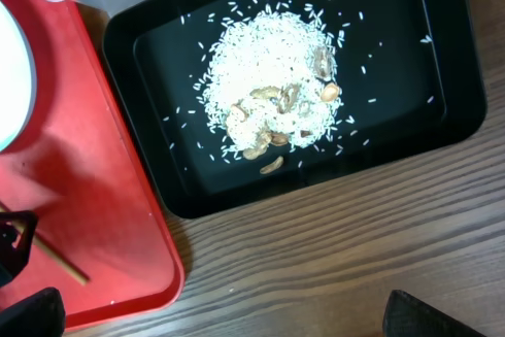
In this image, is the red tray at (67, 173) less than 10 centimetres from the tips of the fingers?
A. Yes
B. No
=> B
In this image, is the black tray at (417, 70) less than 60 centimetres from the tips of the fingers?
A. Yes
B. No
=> A
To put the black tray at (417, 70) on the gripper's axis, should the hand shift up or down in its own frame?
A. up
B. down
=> A
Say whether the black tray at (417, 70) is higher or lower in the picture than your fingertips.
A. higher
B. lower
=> A
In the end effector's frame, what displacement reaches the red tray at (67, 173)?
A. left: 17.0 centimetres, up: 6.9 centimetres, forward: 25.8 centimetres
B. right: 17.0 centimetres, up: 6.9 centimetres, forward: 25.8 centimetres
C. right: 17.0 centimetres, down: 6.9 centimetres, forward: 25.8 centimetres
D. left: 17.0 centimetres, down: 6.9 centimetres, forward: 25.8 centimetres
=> D
